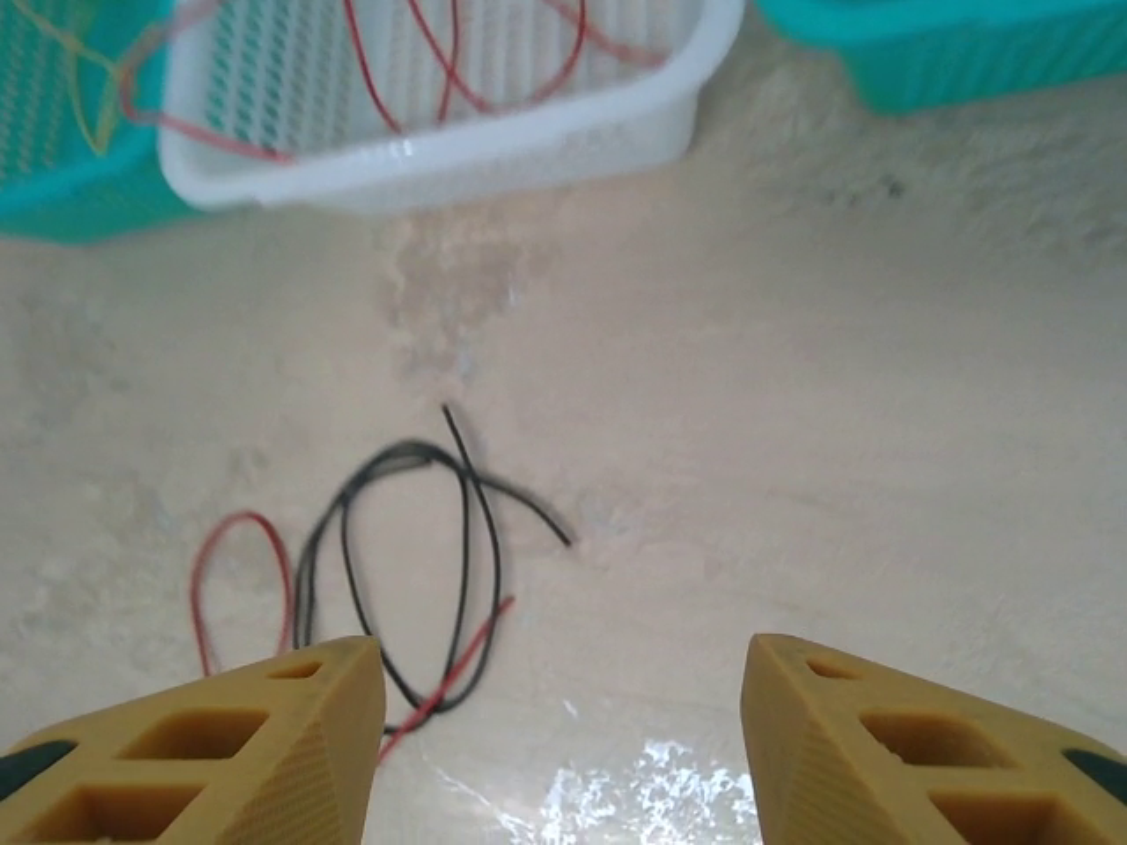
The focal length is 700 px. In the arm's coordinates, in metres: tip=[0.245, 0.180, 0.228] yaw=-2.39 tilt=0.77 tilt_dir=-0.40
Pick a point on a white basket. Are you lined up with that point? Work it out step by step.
White basket: pixel (265, 74)
Spot straight below the gripper: (758, 604)
Error right in the picture ≈ -0.223 m
Error up in the picture ≈ 0.264 m
Picture right, in the arm's axes = (cos(yaw), sin(yaw)) = (cos(-2.39), sin(-2.39)) = (-0.731, -0.683)
Picture up, in the arm's axes = (-sin(yaw), cos(yaw)) = (0.683, -0.731)
Move = error right × picture right + error up × picture up = -0.223 × (-0.731, -0.683) + 0.264 × (0.683, -0.731) = (0.343, -0.041) m
New position = tip + move = (0.245, 0.180) + (0.343, -0.041) = (0.588, 0.139) m
Distance to move = √(0.343² + (-0.041)²) = 0.345 m
Lined up (within 0.02 m)? 0.345 ≥ 0.02, so no
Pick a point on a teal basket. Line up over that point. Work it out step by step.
Teal basket: pixel (1015, 51)
Spot straight below the gripper: (758, 604)
Error right in the picture ≈ 0.106 m
Error up in the picture ≈ 0.191 m
Picture right, in the arm's axes = (cos(yaw), sin(yaw)) = (cos(-2.39), sin(-2.39)) = (-0.731, -0.683)
Picture up, in the arm's axes = (-sin(yaw), cos(yaw)) = (0.683, -0.731)
Move = error right × picture right + error up × picture up = 0.106 × (-0.731, -0.683) + 0.191 × (0.683, -0.731) = (0.053, -0.212) m
New position = tip + move = (0.245, 0.180) + (0.053, -0.212) = (0.298, -0.032) m
Distance to move = √(0.053² + (-0.212)²) = 0.219 m
Lined up already (within 0.02 m)? 0.219 ≥ 0.02, so no
